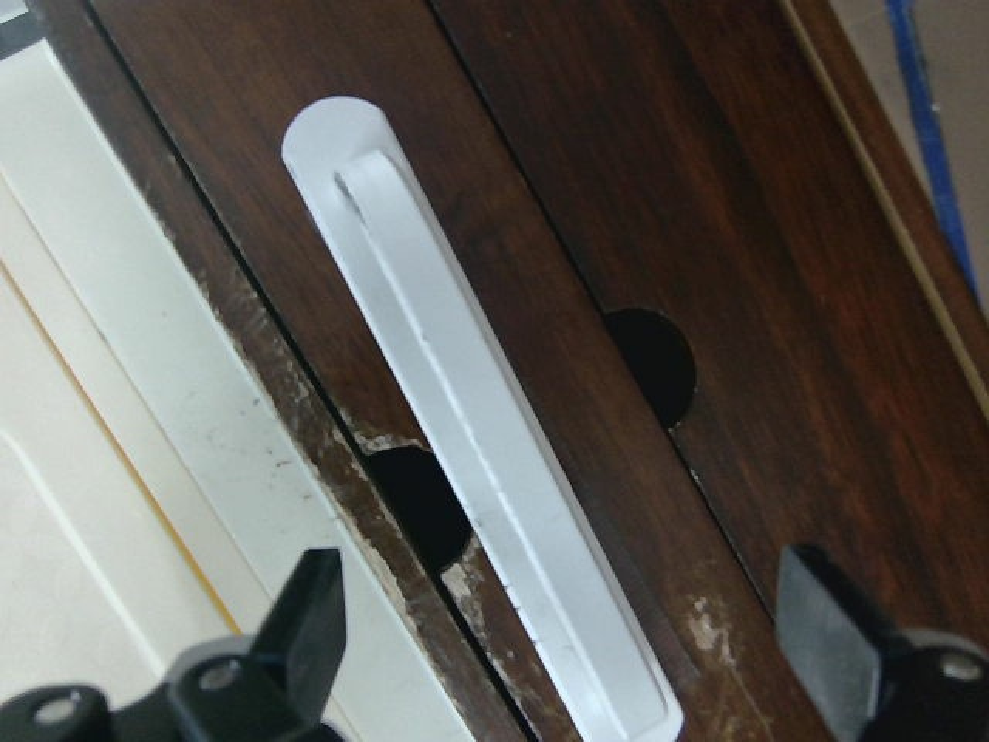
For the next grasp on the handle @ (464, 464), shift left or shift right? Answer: left
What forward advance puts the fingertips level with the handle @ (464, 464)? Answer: 2.9 centimetres
